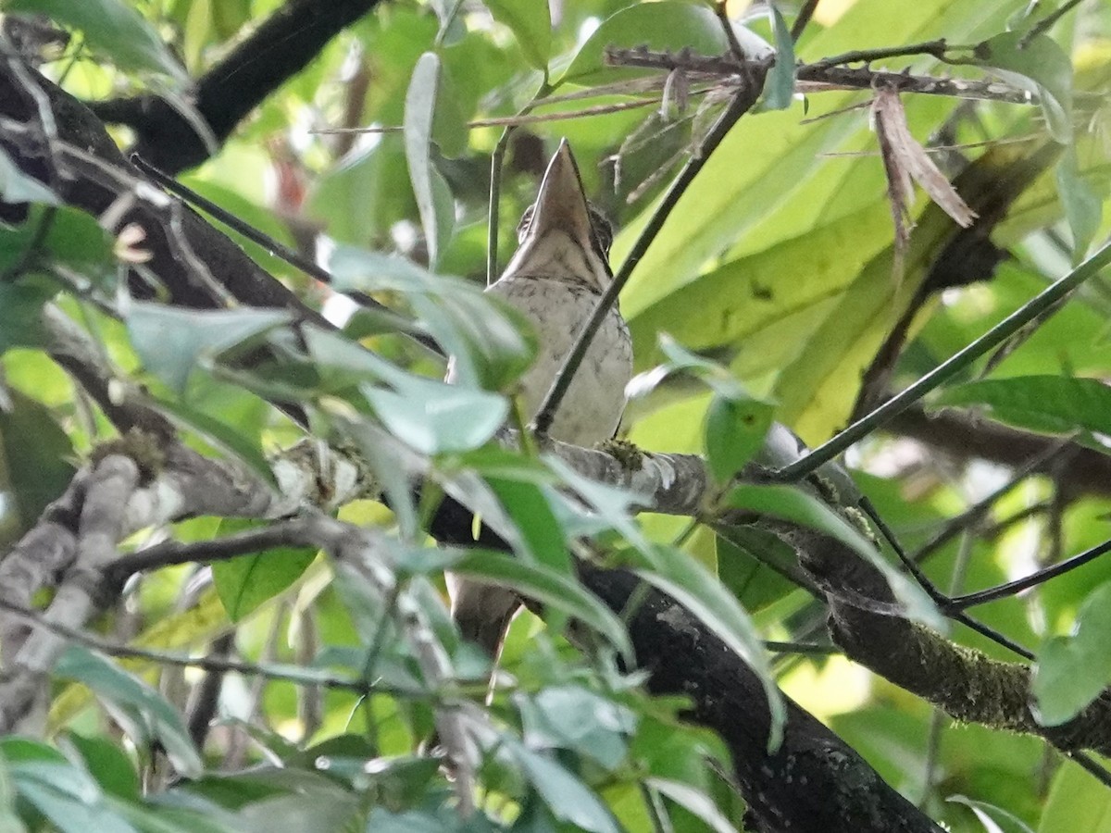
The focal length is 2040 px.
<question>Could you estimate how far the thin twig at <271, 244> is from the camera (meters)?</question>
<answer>0.810 m.</answer>
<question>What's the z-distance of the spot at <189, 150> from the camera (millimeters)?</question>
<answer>946 mm.</answer>
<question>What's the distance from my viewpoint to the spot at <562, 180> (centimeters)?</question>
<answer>110.6 cm.</answer>
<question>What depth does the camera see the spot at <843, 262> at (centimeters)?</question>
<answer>99.7 cm.</answer>
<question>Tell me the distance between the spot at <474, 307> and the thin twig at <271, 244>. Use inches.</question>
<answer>11.5 in.</answer>
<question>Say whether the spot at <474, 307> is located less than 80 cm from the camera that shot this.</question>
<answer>Yes.</answer>
